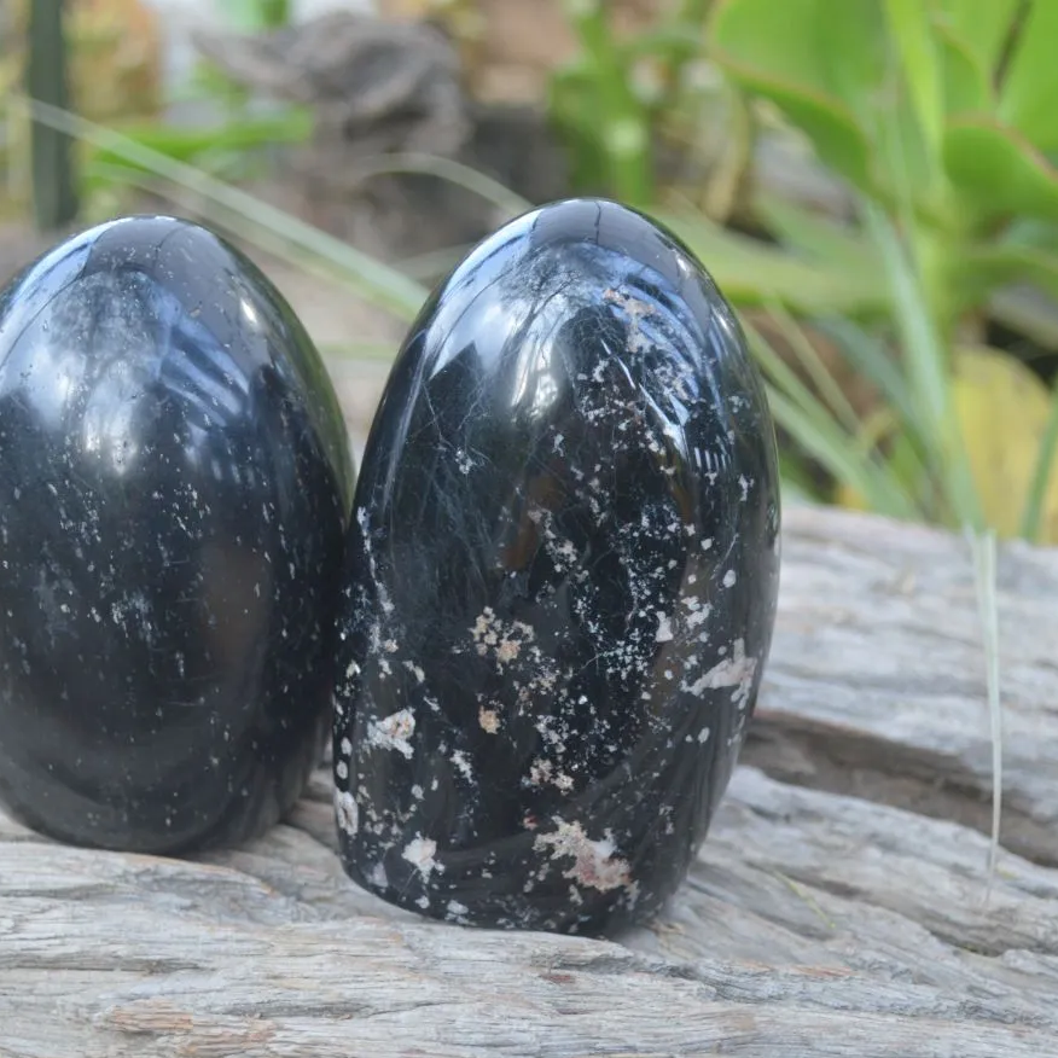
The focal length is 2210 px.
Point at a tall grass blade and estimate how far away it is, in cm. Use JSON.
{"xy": [251, 216], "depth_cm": 44.3}
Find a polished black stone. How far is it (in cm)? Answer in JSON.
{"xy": [557, 581], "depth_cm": 28.7}
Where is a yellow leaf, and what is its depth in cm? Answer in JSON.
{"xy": [1013, 452], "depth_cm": 45.3}
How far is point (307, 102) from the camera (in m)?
0.544
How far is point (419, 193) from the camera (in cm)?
56.3
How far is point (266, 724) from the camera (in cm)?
30.8
